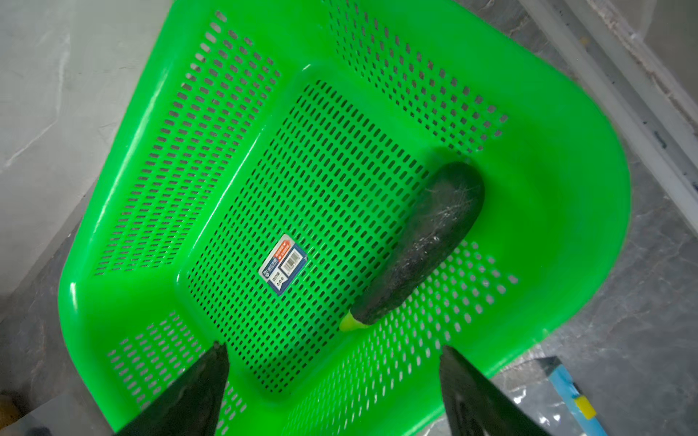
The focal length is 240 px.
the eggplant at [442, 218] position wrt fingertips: 7.0 centimetres right, then 1.4 centimetres up, then 8.6 centimetres forward
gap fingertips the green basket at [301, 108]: 20.1 centimetres
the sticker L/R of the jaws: Left
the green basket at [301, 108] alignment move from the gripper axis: 3.4 centimetres left, then 7.2 centimetres up
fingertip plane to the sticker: 14.0 centimetres
